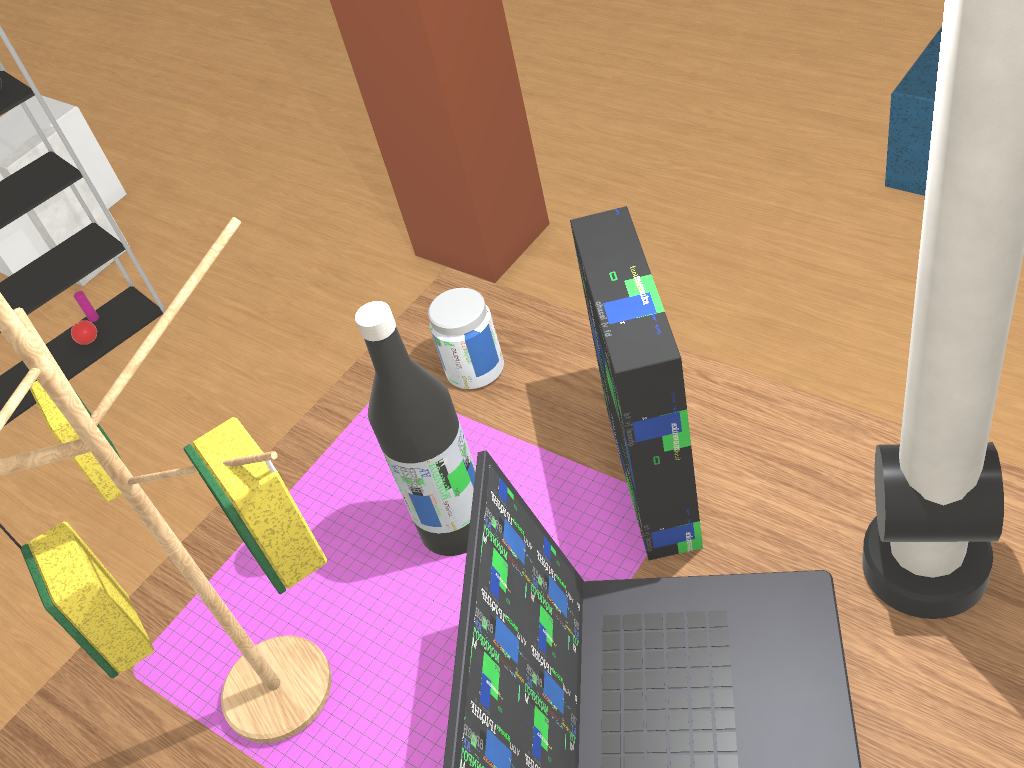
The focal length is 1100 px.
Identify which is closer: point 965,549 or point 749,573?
point 965,549

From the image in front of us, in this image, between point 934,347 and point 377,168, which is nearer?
point 934,347

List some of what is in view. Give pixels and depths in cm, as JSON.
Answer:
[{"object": "bottle", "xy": [418, 436], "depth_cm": 95.8}, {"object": "box", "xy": [640, 381], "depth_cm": 86.4}]

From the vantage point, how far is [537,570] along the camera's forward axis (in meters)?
0.930

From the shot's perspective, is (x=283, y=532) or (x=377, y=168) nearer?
(x=283, y=532)

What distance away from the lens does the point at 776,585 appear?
3.239ft

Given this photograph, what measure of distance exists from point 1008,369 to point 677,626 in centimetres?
148.3

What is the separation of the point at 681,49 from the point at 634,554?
95.98 inches

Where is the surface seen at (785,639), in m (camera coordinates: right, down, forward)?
(0.237, 0.221, 0.950)

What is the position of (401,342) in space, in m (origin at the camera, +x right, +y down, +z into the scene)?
(-0.093, -0.035, 0.923)

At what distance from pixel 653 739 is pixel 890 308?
1.656 meters

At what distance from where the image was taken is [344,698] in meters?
1.007

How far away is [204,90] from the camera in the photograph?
3.551 metres

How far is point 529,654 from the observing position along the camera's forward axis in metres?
0.872

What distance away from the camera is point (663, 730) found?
36.07 inches

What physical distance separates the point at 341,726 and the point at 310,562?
0.288 meters

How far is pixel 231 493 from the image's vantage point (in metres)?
0.699

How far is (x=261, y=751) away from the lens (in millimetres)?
987
